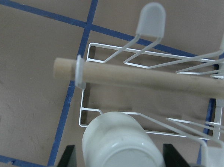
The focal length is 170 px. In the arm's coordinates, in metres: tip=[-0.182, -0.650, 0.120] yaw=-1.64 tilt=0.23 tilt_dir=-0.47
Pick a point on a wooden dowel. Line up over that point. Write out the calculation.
Wooden dowel: at (146, 77)
Spot straight below the gripper: (118, 150)
Gap right in the image ~ 0.010 m
Gap up in the image ~ 0.058 m
Image right, in the arm's axes = (cos(yaw), sin(yaw)) = (cos(-1.64), sin(-1.64)) = (-0.069, -0.998)
Image up, in the arm's axes = (-sin(yaw), cos(yaw)) = (0.998, -0.069)
Move = gap right * image right + gap up * image up = 0.010 * (-0.069, -0.998) + 0.058 * (0.998, -0.069) = (0.057, -0.014) m
New position = tip + move = (-0.182, -0.650) + (0.057, -0.014) = (-0.125, -0.664) m
Length of the move = sqrt(0.057**2 + (-0.014)**2) = 0.059 m
Lined up before the move (within 0.02 m)? 0.059 >= 0.02, so no
